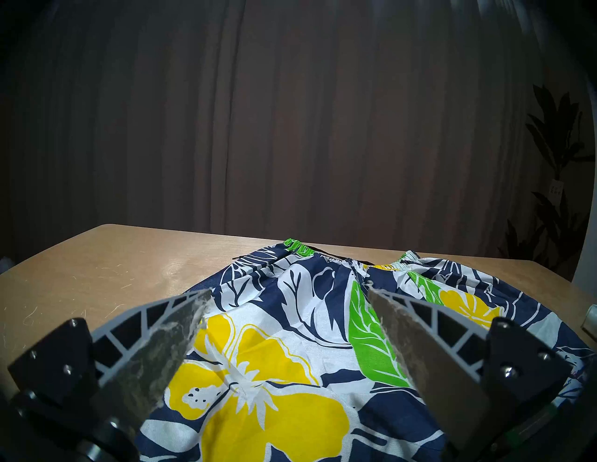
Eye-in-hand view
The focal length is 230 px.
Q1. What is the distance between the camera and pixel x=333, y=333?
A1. 23.5cm.

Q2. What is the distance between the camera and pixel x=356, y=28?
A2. 93.0cm.

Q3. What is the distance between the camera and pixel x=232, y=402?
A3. 13.2cm.

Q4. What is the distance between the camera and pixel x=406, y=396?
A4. 13.8cm.

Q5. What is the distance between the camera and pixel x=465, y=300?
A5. 29.2cm.

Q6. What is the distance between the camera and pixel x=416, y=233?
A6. 117.3cm.

